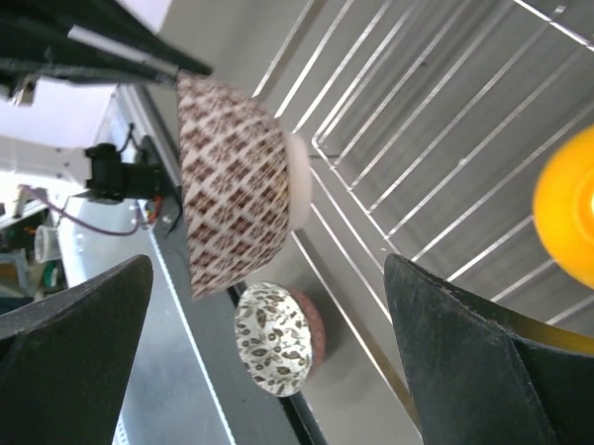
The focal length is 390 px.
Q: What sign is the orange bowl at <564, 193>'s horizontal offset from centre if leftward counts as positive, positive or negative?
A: negative
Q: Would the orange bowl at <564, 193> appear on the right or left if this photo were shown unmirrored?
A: right
